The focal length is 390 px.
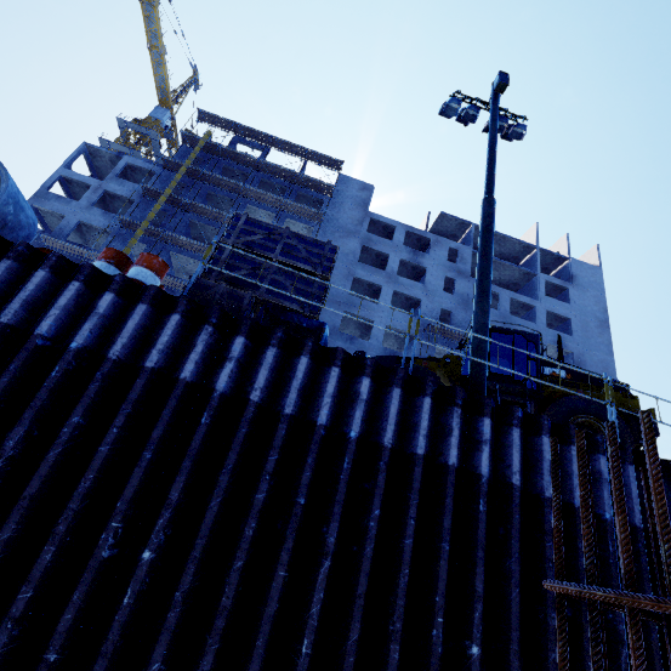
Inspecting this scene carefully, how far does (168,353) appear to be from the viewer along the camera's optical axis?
5.53 metres

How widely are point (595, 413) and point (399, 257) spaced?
31039mm

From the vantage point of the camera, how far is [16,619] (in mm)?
3982

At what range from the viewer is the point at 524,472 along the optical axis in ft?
19.9

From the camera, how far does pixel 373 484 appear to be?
17.6 feet

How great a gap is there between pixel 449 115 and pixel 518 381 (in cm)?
936

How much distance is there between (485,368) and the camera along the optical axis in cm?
743

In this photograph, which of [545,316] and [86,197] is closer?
[86,197]

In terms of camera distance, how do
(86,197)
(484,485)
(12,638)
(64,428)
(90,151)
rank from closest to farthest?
(12,638) → (64,428) → (484,485) → (86,197) → (90,151)

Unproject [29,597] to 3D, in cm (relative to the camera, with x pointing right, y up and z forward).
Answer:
(-315, -269, 408)

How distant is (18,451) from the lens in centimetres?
462

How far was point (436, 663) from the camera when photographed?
15.2 ft

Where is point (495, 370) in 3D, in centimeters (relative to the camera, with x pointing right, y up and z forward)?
(1462, -315, 3579)

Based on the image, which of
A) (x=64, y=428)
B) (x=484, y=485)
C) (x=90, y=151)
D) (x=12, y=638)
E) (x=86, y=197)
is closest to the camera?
(x=12, y=638)

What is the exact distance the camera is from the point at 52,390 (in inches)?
195

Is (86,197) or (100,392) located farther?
(86,197)

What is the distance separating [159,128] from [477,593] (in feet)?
204

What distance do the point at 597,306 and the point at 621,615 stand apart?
44.6 meters

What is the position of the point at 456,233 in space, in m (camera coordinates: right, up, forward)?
(14.22, 12.02, 45.24)

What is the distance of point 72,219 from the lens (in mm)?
32467

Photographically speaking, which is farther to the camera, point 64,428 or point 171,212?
point 171,212

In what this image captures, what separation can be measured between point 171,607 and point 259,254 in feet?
18.5

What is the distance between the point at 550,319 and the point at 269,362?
4369 centimetres
